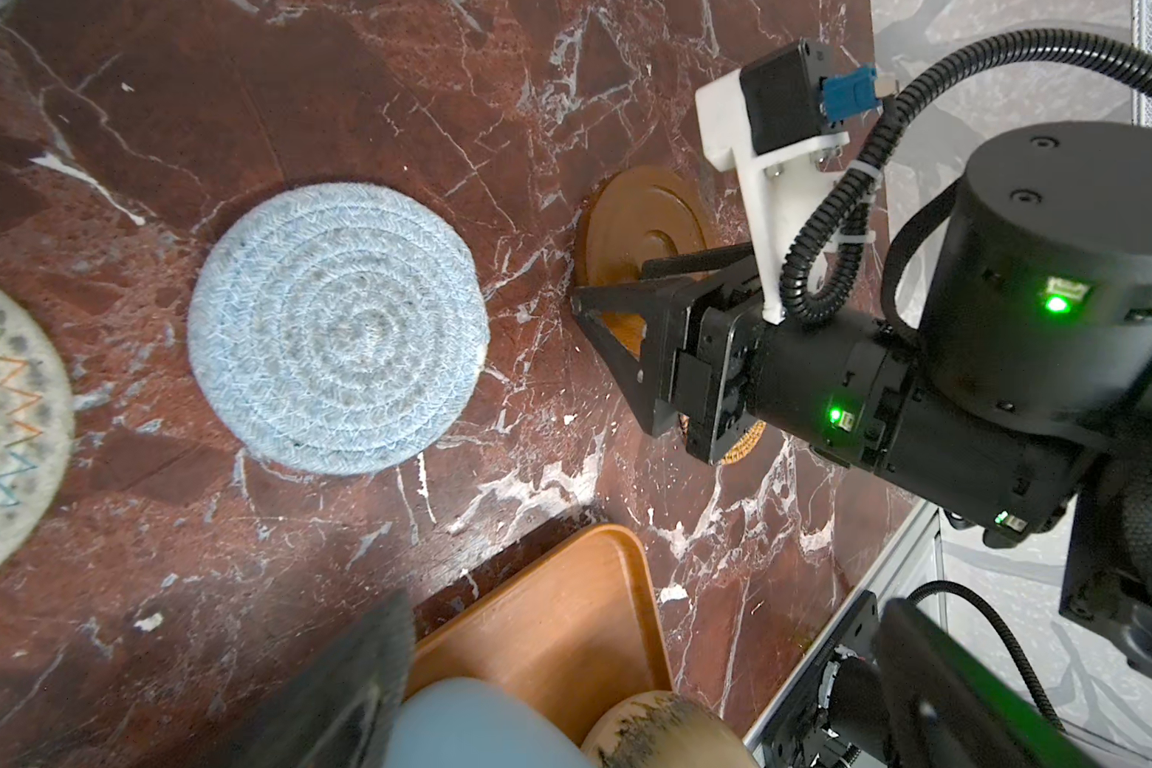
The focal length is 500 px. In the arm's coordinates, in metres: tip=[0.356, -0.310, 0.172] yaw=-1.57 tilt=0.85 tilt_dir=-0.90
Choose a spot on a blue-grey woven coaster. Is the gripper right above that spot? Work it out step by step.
Blue-grey woven coaster: at (337, 319)
Going straight down, the gripper lands at: (383, 477)
Gap right in the picture ~ -0.020 m
Gap up in the picture ~ 0.062 m
Picture right, in the arm's axes = (cos(yaw), sin(yaw)) = (cos(-1.57), sin(-1.57)) = (0.001, -1.000)
Picture up, in the arm's axes = (-sin(yaw), cos(yaw)) = (1.000, 0.001)
Move = gap right * picture right + gap up * picture up = -0.020 * (0.001, -1.000) + 0.062 * (1.000, 0.001) = (0.062, 0.020) m
New position = tip + move = (0.356, -0.310) + (0.062, 0.020) = (0.418, -0.290) m
Length of the move = sqrt(0.062**2 + 0.020**2) = 0.065 m
Lined up (within 0.02 m)? 0.065 >= 0.02, so no
